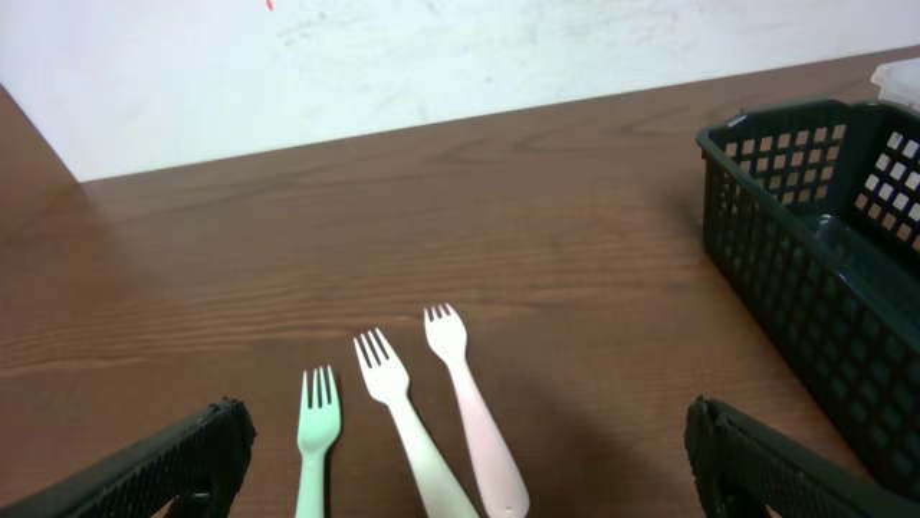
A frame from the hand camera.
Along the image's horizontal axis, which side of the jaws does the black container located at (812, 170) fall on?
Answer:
Right
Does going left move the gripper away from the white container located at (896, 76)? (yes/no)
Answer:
Yes
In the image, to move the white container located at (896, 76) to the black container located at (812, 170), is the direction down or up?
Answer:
Down
